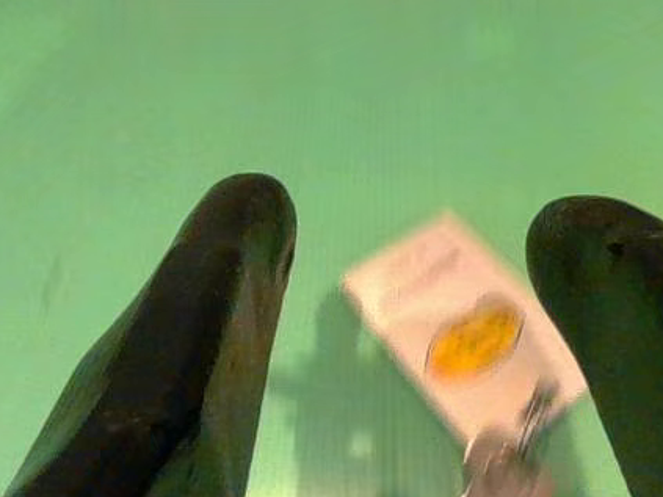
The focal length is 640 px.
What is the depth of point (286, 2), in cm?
35.6
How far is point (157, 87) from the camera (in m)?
0.311
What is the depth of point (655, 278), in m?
0.071
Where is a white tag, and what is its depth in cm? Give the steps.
Position in the image: (460, 323)
Edge pixels: (398, 243), (526, 404)
Apparent size = √((526 − 398)² + (404 − 243)²) = 206 px
True size ≈ 6.9 cm
Distance = focal length × true size / apparent size = 640 × 6.9 / 206 = 21.4 cm
